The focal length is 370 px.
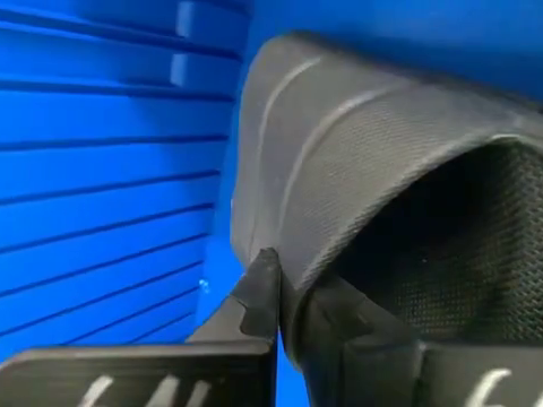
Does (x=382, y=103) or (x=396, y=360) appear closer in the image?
(x=396, y=360)

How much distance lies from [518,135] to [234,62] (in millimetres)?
194

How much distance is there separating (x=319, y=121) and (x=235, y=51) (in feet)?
0.52

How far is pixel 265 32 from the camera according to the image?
22.9cm

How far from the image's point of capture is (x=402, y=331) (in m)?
0.06

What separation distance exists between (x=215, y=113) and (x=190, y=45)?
0.163ft

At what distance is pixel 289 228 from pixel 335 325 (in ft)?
0.12

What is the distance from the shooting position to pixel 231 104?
25.3 centimetres

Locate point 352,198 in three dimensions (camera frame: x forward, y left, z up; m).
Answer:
(0.081, -0.017, 0.001)

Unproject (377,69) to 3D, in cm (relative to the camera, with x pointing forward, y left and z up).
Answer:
(10.7, -3.0, 3.9)

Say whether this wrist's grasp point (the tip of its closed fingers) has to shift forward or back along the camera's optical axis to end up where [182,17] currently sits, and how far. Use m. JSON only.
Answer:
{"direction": "forward", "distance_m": 0.087}

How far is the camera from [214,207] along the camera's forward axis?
0.973ft

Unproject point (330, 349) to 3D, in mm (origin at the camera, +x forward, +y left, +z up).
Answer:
(66, -11, -26)

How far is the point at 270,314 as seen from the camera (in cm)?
6.8

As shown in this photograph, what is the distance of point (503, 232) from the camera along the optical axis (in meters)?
0.11

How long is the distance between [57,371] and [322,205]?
0.07m

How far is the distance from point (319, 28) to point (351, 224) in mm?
165

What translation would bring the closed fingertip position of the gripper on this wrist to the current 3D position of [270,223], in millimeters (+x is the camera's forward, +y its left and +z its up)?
(2, 5, 13)

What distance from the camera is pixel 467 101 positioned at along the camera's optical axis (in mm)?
86

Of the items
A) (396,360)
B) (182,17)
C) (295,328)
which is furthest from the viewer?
(182,17)

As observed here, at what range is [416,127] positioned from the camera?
0.265ft

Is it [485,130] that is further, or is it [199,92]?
[199,92]

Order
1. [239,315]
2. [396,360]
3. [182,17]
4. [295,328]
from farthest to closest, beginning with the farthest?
[182,17], [295,328], [239,315], [396,360]

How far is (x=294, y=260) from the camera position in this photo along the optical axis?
0.293 ft

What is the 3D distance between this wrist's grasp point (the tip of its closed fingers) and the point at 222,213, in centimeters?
19.3

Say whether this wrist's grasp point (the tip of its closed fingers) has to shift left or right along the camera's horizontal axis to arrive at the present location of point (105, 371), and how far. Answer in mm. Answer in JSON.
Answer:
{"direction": "left", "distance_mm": 21}

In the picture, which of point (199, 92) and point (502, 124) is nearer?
point (502, 124)
